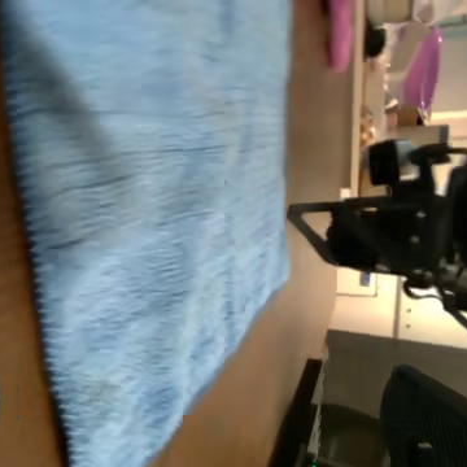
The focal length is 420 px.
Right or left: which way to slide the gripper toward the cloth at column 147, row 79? Left, no doubt.
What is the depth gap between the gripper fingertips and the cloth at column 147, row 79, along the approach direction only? Looks like 3.9 inches.
